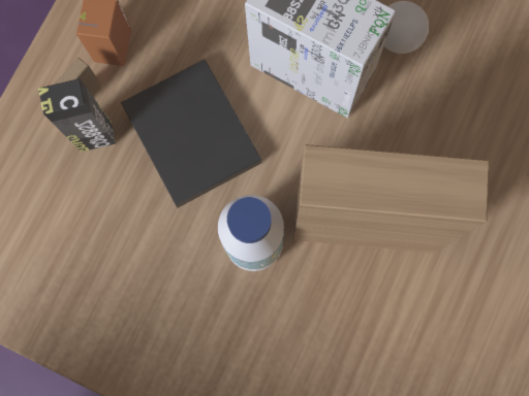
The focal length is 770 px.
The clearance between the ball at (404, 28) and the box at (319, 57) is 0.016 m.
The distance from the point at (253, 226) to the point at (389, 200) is 0.095 m.
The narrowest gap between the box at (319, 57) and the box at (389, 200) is 0.069 m.
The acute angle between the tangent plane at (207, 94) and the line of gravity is 90 deg.
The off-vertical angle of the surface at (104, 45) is 0 deg.
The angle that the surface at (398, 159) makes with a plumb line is 89 deg.
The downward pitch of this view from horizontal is 79 deg.
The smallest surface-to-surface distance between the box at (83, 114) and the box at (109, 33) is 0.050 m.
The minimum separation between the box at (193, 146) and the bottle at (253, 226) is 0.032 m.
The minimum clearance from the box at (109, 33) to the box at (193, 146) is 0.032 m.
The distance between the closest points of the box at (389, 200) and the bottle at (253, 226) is 0.009 m.
